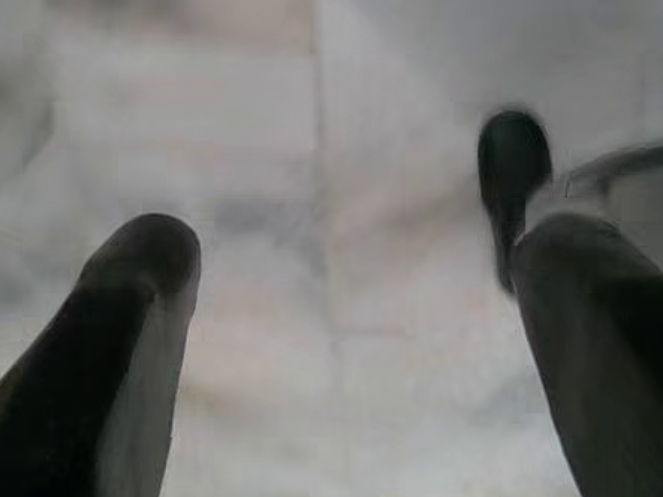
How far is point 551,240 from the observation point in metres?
0.097

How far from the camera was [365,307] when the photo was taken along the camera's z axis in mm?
599

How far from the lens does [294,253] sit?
0.595m

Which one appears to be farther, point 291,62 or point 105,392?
point 291,62

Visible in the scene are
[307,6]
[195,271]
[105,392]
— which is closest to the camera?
[105,392]

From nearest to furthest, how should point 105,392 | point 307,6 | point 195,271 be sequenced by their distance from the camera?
point 105,392, point 195,271, point 307,6

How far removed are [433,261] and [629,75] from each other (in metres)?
0.241

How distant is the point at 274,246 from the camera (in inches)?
23.43

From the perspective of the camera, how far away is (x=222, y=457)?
642 mm

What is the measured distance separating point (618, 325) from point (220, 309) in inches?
22.10

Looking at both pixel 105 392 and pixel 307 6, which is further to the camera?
pixel 307 6

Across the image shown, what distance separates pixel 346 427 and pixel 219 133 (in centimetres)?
32.1

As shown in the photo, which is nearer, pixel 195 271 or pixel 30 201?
pixel 195 271

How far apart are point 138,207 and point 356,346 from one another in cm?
25.9

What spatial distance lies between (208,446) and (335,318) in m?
0.198

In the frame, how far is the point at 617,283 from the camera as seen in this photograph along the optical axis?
0.078 meters

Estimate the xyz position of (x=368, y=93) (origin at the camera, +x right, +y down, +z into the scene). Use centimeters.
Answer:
(3.5, -14.5, 56.0)

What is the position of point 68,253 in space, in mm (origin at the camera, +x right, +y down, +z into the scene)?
(-273, 6, 618)

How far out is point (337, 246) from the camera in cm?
59.0

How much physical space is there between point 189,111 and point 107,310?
536mm

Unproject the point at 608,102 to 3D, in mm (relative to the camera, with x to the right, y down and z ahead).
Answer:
(248, -131, 542)

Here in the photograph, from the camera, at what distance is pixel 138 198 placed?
1.960 ft

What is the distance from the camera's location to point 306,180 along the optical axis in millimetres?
580
